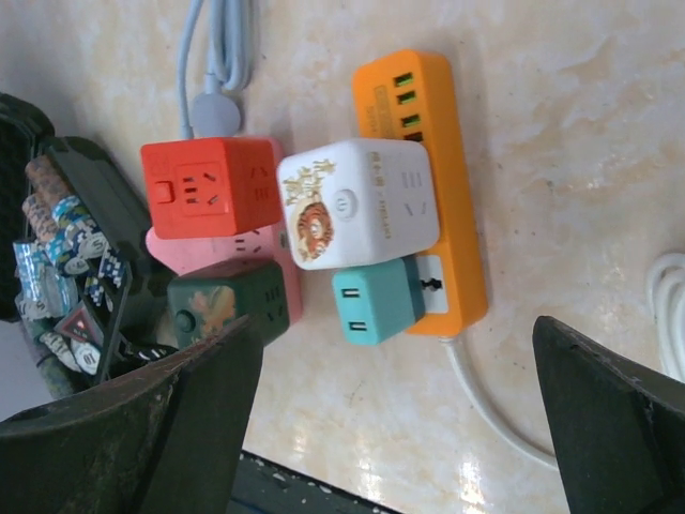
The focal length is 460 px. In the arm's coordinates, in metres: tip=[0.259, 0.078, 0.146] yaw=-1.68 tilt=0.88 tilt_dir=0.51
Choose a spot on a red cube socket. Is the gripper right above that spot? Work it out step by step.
Red cube socket: at (209, 187)
Where the gripper would land: (539, 260)
Gap right in the image ≈ -0.173 m
Gap up in the image ≈ 0.037 m
Image right, in the arm's axes = (cos(yaw), sin(yaw)) = (cos(-1.68), sin(-1.68)) = (-0.109, -0.994)
Image up, in the arm's axes = (-sin(yaw), cos(yaw)) = (0.994, -0.109)
Move = gap right × image right + gap up × image up = -0.173 × (-0.109, -0.994) + 0.037 × (0.994, -0.109) = (0.056, 0.168) m
Goal = tip + move = (0.259, 0.078) + (0.056, 0.168) = (0.315, 0.246) m
Length of the move = √(0.056² + 0.168²) = 0.177 m
Lined up (within 0.02 m)? 0.177 ≥ 0.02, so no
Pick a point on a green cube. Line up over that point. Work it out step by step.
Green cube: at (225, 305)
Where the gripper would land: (539, 260)
Gap right in the image ≈ -0.170 m
Gap up in the image ≈ -0.036 m
Image right, in the arm's axes = (cos(yaw), sin(yaw)) = (cos(-1.68), sin(-1.68)) = (-0.109, -0.994)
Image up, in the arm's axes = (-sin(yaw), cos(yaw)) = (0.994, -0.109)
Move = gap right × image right + gap up × image up = -0.170 × (-0.109, -0.994) + (-0.036) × (0.994, -0.109) = (-0.017, 0.173) m
Goal = tip + move = (0.259, 0.078) + (-0.017, 0.173) = (0.242, 0.251) m
Length of the move = √((-0.017)² + 0.173²) = 0.174 m
Lined up before moving (within 0.02 m)? 0.174 ≥ 0.02, so no
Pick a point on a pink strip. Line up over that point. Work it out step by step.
Pink strip: at (293, 291)
Where the gripper would land: (539, 260)
Gap right in the image ≈ -0.190 m
Gap up in the image ≈ -0.046 m
Image right, in the arm's axes = (cos(yaw), sin(yaw)) = (cos(-1.68), sin(-1.68)) = (-0.109, -0.994)
Image up, in the arm's axes = (-sin(yaw), cos(yaw)) = (0.994, -0.109)
Move = gap right × image right + gap up × image up = -0.190 × (-0.109, -0.994) + (-0.046) × (0.994, -0.109) = (-0.025, 0.194) m
Goal = tip + move = (0.259, 0.078) + (-0.025, 0.194) = (0.234, 0.272) m
Length of the move = √((-0.025)² + 0.194²) = 0.196 m
Lined up before moving (within 0.02 m)? 0.196 ≥ 0.02, so no
